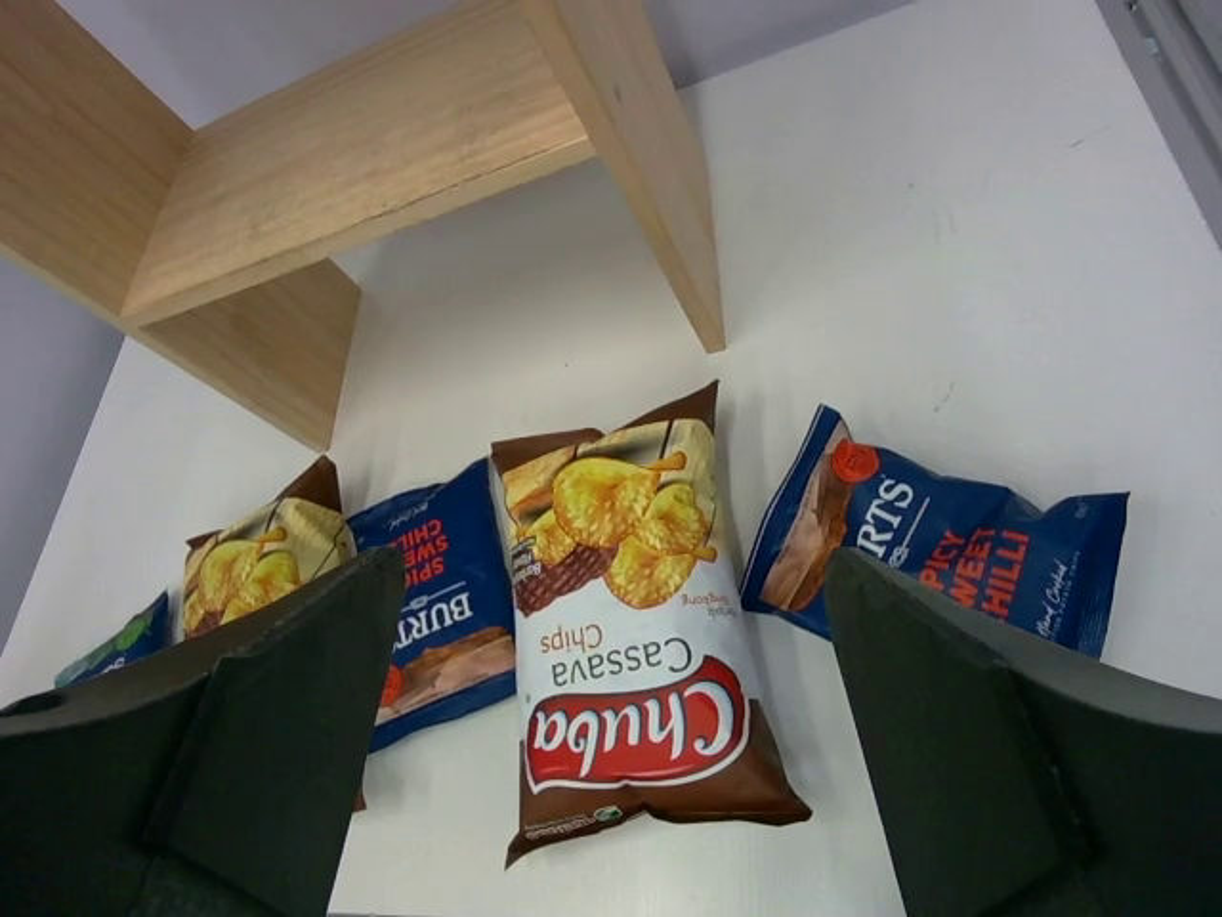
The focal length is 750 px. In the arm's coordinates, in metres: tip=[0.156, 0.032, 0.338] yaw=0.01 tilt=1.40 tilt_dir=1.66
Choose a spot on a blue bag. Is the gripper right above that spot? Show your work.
Blue bag: pixel (1033, 568)
Going straight down, the gripper lands at: (856, 769)
Error right in the image ≈ 0.110 m
Error up in the image ≈ 0.087 m
Image right, in the arm's axes = (cos(yaw), sin(yaw)) = (cos(0.01), sin(0.01)) = (1.000, 0.010)
Image up, in the arm's axes = (-sin(yaw), cos(yaw)) = (-0.010, 1.000)
Move = error right × image right + error up × image up = 0.110 × (1.000, 0.010) + 0.087 × (-0.010, 1.000) = (0.109, 0.088) m
Goal = tip + move = (0.156, 0.032) + (0.109, 0.088) = (0.265, 0.120) m
Distance to move = √(0.109² + 0.088²) = 0.140 m
Lined up (within 0.02 m)? 0.140 ≥ 0.02, so no
